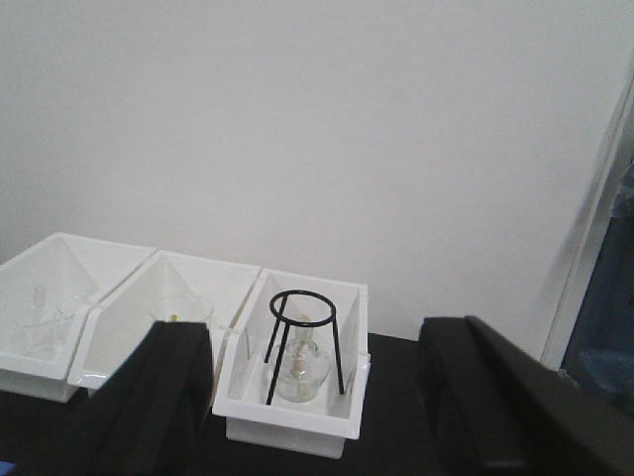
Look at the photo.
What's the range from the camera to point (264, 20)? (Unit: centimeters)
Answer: 66.6
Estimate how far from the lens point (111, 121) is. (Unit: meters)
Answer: 0.737
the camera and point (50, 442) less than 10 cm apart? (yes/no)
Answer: yes
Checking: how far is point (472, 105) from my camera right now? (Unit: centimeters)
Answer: 67.1
